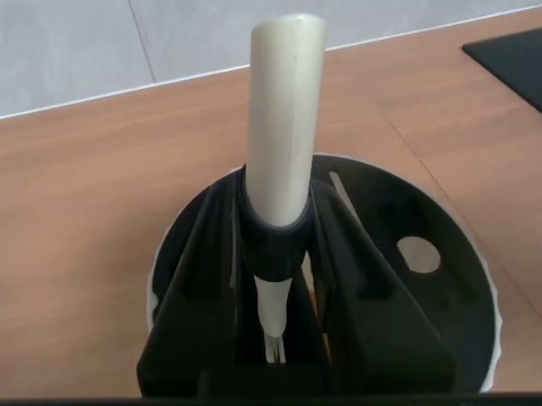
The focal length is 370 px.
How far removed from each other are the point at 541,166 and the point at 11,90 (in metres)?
0.782

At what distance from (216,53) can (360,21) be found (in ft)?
0.881

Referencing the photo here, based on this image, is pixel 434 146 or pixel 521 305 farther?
pixel 434 146

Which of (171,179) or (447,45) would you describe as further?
(447,45)

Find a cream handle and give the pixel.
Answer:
[282, 113]

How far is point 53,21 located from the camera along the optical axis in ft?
1.675

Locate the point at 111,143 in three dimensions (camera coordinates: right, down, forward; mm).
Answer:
(-233, -87, 516)

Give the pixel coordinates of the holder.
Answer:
(483, 293)

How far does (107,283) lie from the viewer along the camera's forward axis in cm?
37.4

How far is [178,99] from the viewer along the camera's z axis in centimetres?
58.1

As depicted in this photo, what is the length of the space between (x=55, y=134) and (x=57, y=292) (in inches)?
10.85

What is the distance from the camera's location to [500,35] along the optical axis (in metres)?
0.683

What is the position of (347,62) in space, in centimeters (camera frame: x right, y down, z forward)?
(13.4, -24.8, 65.4)

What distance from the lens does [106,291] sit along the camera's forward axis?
0.369 metres

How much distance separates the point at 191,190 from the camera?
0.456 m

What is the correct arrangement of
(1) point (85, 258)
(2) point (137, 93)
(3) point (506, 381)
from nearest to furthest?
(3) point (506, 381) → (1) point (85, 258) → (2) point (137, 93)

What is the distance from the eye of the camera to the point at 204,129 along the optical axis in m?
0.533

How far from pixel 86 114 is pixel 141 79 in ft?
0.377

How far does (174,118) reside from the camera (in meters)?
0.550
